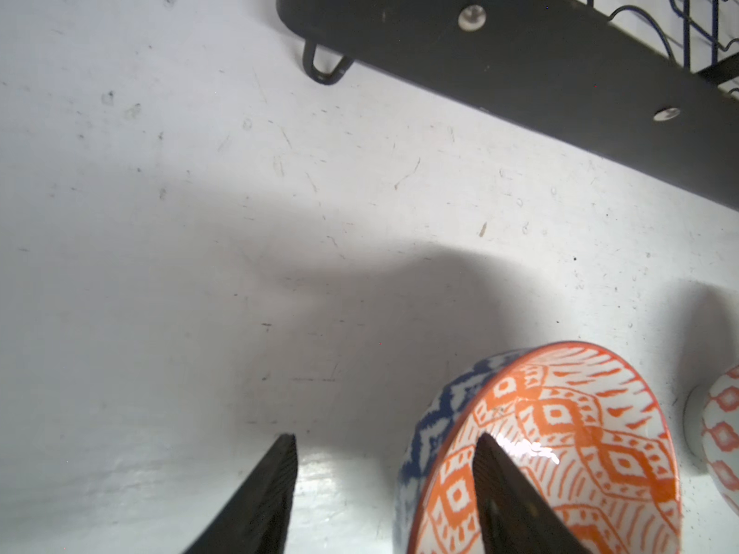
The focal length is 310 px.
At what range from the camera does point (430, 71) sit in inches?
4.49

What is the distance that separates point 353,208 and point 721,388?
0.247 metres

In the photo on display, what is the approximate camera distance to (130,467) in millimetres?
108

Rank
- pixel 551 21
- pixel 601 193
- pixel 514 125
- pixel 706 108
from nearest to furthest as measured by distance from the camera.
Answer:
1. pixel 551 21
2. pixel 706 108
3. pixel 514 125
4. pixel 601 193

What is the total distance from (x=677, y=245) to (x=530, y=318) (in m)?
0.147

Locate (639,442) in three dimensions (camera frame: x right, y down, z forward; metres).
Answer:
(0.109, 0.062, 0.122)

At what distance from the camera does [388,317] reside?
0.138 meters

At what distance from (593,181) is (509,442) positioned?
0.152 m

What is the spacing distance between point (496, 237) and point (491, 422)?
0.083 metres

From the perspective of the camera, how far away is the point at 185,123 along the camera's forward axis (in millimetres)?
115

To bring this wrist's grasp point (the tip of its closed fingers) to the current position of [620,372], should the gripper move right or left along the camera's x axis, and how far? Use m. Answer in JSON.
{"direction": "right", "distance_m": 0.090}

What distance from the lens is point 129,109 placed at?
110 millimetres

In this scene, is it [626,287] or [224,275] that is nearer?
[224,275]

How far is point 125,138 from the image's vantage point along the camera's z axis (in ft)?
0.359

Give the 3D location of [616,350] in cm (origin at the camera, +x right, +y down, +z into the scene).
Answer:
(15.2, 4.2, 18.5)

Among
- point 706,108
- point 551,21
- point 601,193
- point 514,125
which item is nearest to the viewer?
point 551,21

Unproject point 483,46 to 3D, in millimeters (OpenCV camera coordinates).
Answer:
(39, -73, 102)

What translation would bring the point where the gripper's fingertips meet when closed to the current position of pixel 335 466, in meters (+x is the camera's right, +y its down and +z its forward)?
(-0.017, 0.023, 0.035)

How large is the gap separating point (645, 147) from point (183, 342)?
217 mm

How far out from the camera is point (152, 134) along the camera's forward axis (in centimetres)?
11.2

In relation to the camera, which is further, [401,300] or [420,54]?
[401,300]

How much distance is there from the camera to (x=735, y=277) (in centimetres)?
23.4

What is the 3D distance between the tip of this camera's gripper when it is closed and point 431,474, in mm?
16

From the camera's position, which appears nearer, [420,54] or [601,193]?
[420,54]

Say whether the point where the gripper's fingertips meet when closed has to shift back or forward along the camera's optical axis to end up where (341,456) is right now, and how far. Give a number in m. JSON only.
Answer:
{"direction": "forward", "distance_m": 0.036}

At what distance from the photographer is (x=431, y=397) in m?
0.144

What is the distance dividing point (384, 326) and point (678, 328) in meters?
0.220
